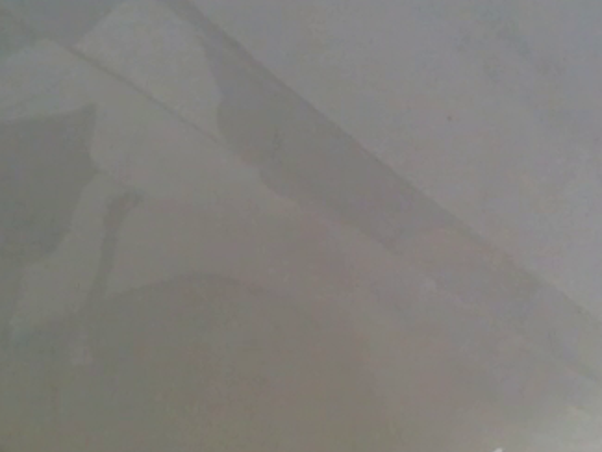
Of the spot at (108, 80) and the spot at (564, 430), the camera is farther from the spot at (564, 430).
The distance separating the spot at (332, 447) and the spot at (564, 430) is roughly 5 centimetres.
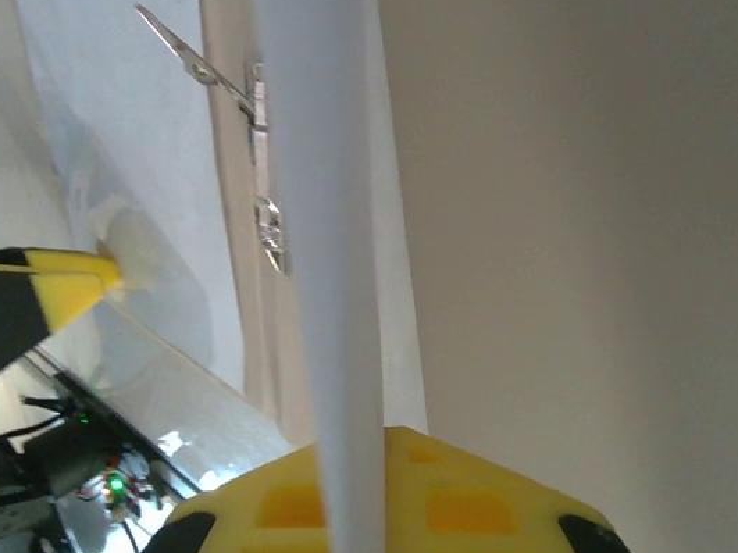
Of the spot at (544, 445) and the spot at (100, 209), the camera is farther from the spot at (100, 209).
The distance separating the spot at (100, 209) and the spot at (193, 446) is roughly 19 centimetres.
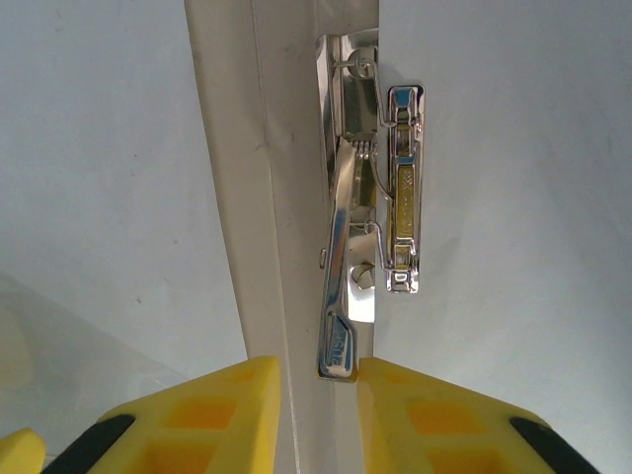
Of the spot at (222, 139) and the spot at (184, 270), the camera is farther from the spot at (184, 270).
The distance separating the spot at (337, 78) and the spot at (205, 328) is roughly 11 centimetres.
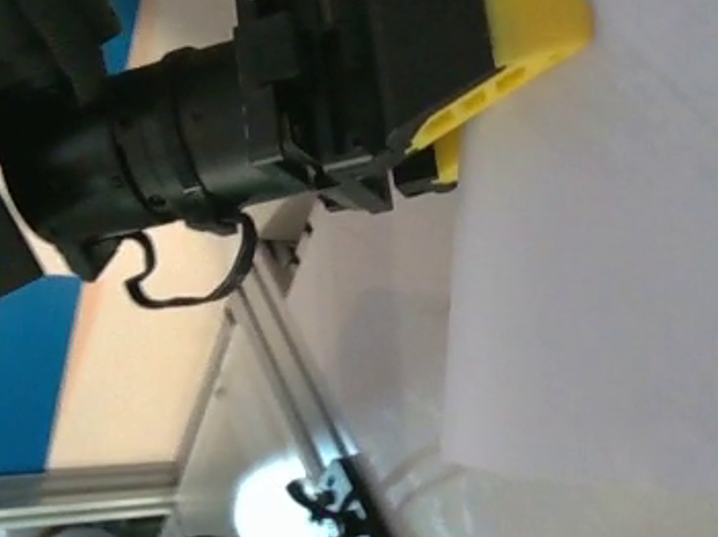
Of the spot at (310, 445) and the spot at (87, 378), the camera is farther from the spot at (87, 378).
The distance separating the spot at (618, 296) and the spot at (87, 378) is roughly 54 centimetres.
